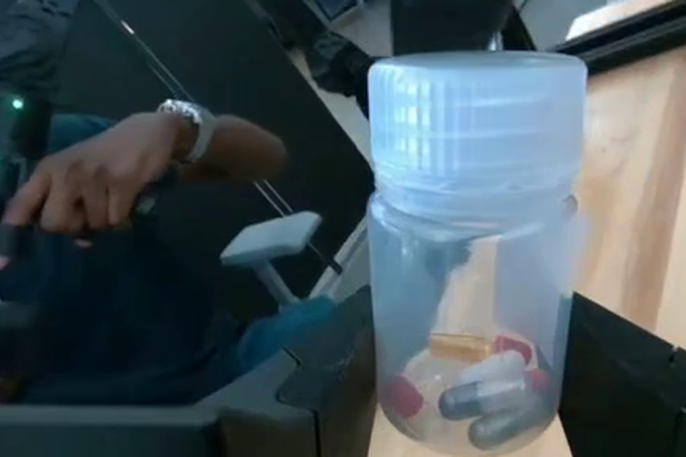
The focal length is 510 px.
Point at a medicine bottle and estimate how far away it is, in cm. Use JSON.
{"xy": [478, 112], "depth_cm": 6.1}
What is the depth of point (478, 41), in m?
0.115
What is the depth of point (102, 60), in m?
1.793
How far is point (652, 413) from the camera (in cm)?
6.3
